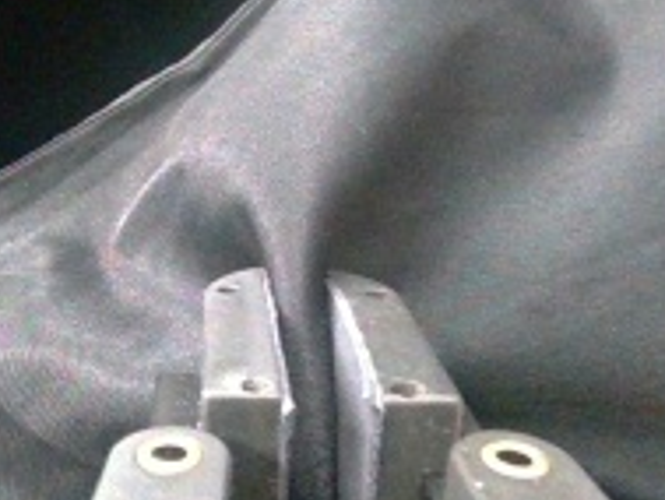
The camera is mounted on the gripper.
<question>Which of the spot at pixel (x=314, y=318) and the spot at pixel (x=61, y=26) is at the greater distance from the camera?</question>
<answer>spot at pixel (x=61, y=26)</answer>
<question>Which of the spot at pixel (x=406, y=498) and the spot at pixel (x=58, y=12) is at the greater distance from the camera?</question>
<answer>spot at pixel (x=58, y=12)</answer>
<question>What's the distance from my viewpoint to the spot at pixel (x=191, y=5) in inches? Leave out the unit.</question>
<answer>44.1</answer>
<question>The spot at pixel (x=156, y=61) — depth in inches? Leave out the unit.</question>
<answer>43.2</answer>
